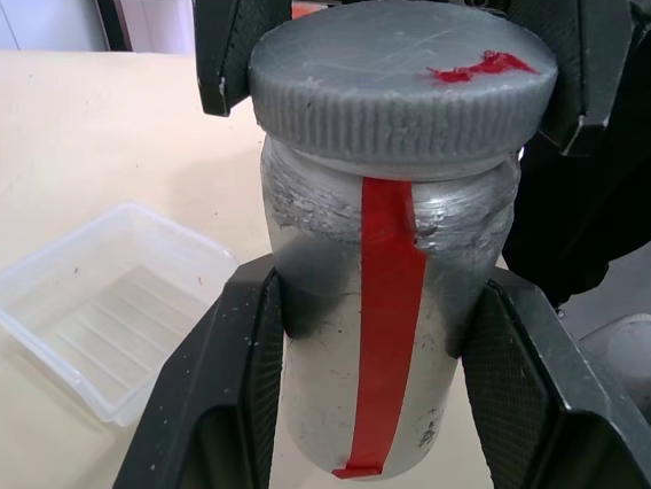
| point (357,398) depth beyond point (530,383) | 26mm |
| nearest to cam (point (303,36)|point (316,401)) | point (303,36) |
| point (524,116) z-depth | 59mm |
